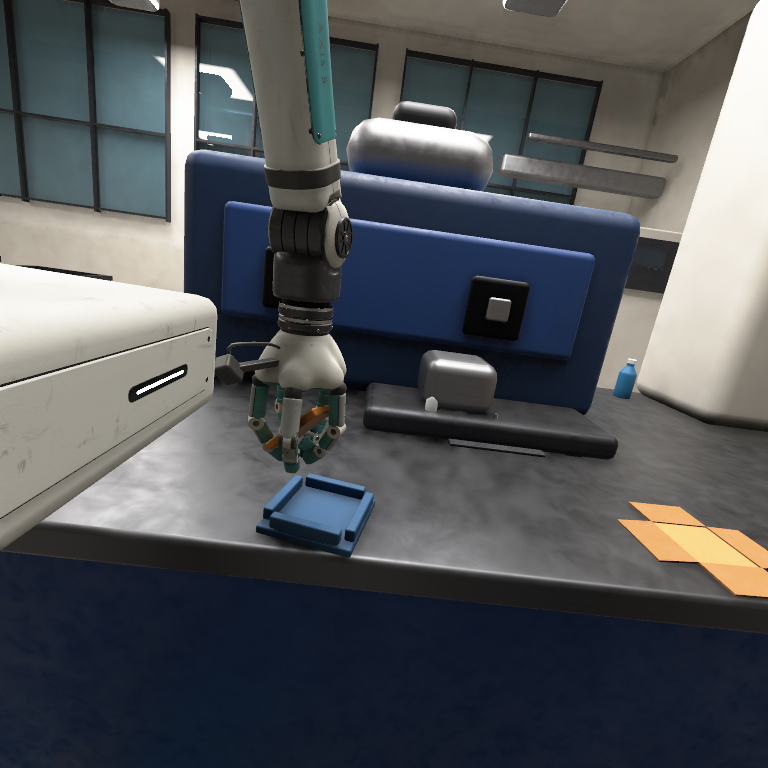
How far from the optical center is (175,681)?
0.607 m

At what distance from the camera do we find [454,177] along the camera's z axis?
1.124 metres

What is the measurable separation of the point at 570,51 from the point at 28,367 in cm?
735.9

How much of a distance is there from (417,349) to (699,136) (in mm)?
5890

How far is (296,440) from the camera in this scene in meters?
0.416

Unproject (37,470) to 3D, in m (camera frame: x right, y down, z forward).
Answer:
(-0.119, 0.030, 0.137)

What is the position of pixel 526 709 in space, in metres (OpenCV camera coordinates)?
(0.225, 0.514, 0.626)

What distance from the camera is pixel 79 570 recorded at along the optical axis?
554 mm

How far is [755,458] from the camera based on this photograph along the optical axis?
3.611ft

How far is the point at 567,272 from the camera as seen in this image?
3.501ft

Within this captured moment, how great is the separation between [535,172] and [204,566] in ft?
19.485

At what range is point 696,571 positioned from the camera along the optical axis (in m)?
0.566

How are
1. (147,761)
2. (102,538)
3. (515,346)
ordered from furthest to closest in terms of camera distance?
(515,346), (147,761), (102,538)

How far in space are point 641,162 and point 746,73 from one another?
554.8 centimetres

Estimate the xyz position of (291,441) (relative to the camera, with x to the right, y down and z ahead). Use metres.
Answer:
(-0.096, 0.060, 0.412)

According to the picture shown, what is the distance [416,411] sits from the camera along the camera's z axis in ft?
2.967

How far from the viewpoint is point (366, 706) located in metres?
0.622

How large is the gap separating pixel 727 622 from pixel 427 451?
0.511 metres

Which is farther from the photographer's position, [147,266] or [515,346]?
[147,266]

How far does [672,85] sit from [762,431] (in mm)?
6280

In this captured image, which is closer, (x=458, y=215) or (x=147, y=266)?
(x=458, y=215)

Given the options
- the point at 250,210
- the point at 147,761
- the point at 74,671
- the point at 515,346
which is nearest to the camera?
the point at 74,671
